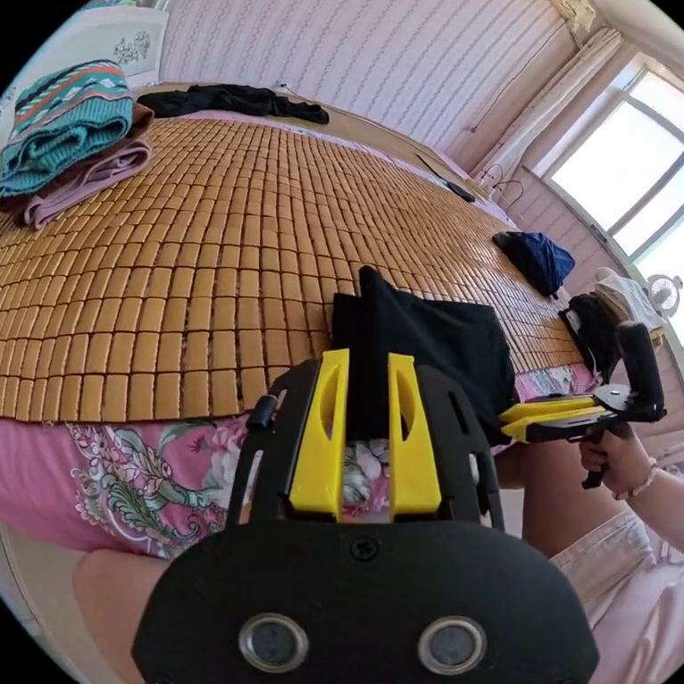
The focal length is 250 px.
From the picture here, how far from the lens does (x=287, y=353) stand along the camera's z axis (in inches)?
9.95

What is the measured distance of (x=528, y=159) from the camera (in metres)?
1.440

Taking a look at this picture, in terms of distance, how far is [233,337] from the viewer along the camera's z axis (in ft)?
0.790

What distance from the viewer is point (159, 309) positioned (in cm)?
22.7

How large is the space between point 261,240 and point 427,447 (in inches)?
13.48

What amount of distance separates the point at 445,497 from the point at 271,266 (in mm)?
311

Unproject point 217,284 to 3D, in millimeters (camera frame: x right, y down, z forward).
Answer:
(-143, -65, 267)

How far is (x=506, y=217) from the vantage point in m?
1.297

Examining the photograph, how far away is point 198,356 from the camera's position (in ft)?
0.718

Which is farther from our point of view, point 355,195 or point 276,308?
point 355,195

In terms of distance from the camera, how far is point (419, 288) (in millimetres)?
409

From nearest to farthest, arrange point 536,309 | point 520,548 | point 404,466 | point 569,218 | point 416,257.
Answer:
point 520,548 → point 404,466 → point 416,257 → point 536,309 → point 569,218

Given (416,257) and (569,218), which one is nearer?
(416,257)

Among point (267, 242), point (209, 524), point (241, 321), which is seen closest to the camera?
point (209, 524)

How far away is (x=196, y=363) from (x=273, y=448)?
0.181m

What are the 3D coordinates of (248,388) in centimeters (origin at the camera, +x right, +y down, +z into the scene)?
(-8.5, 4.1, 21.9)

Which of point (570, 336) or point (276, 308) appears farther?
point (570, 336)

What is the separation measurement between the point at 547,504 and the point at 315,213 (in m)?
0.674

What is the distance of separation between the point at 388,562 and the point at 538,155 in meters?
2.619

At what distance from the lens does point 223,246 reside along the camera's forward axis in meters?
0.302

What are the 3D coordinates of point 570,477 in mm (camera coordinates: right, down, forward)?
(395, 239, 281)

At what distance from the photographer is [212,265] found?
0.909 ft

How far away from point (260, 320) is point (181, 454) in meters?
0.151
